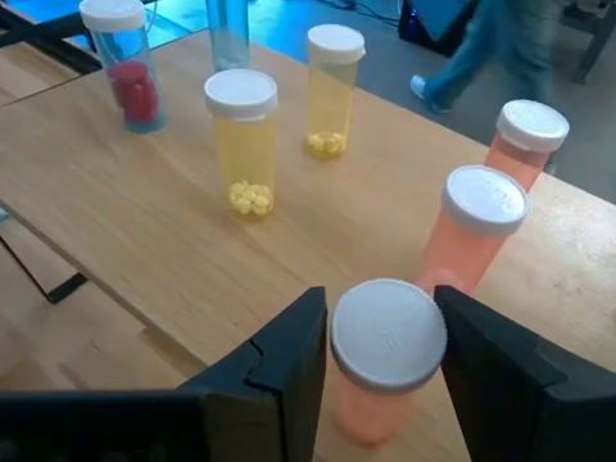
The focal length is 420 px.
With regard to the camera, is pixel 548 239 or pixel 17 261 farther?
pixel 17 261

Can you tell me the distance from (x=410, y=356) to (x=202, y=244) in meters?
0.122

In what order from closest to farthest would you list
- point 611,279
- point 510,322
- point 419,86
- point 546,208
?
point 510,322
point 611,279
point 546,208
point 419,86

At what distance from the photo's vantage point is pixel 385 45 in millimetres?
2528

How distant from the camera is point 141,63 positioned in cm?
21.2

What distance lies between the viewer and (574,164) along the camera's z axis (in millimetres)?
1797

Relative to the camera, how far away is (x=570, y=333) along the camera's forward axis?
0.542ft

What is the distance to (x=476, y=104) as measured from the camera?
212.6 centimetres

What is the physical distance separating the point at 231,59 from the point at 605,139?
232.4 centimetres

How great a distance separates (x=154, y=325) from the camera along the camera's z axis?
0.528 ft

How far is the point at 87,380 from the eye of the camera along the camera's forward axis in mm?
294

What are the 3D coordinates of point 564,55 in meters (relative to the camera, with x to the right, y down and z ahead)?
(1.677, -1.149, 2.558)

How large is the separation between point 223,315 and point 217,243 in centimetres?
3.7

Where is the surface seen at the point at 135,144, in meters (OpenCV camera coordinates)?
(-0.090, -0.046, 0.229)

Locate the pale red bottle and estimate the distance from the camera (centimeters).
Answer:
(380,372), 8.5 centimeters

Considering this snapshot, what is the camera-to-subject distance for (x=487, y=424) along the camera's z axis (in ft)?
0.237

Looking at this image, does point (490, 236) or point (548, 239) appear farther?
point (548, 239)

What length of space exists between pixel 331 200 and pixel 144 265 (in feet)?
0.294
